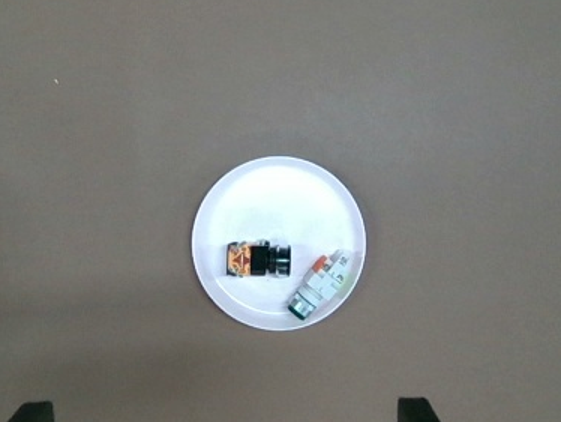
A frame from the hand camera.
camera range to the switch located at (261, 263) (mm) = 604
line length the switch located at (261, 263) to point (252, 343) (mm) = 95
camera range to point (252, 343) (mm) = 635
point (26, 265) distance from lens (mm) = 621
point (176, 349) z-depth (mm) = 631
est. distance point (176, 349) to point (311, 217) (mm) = 205
